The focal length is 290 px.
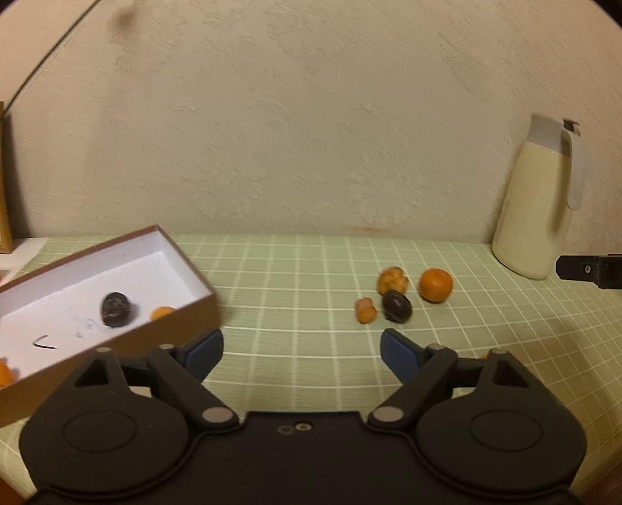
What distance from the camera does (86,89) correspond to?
33.2cm

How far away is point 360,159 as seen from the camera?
432 mm

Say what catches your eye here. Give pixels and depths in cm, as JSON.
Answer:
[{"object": "dark fruit", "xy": [115, 309], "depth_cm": 26.5}, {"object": "mandarin", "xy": [435, 285], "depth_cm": 31.9}, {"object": "lumpy orange fruit", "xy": [392, 280], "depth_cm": 32.6}]

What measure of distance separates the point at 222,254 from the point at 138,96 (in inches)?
12.08

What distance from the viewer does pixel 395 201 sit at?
0.468 metres

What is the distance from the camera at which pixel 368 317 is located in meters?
0.299

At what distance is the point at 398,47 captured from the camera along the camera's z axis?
1.095 ft

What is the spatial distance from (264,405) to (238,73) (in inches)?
16.93

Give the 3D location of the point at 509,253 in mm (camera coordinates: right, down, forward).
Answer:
(346, -20, 401)

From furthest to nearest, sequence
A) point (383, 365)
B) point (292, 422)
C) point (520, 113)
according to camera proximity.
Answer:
point (520, 113)
point (383, 365)
point (292, 422)

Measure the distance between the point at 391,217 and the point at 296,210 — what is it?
0.536 feet

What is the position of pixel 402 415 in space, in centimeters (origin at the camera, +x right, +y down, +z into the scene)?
(2.3, 3.6, 6.0)

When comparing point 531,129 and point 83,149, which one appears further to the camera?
point 83,149

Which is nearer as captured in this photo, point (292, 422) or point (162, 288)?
point (292, 422)

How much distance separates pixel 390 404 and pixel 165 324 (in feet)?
0.742

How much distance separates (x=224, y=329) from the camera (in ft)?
0.945

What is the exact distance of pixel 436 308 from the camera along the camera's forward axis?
32.7 centimetres

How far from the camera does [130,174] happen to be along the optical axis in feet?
1.399
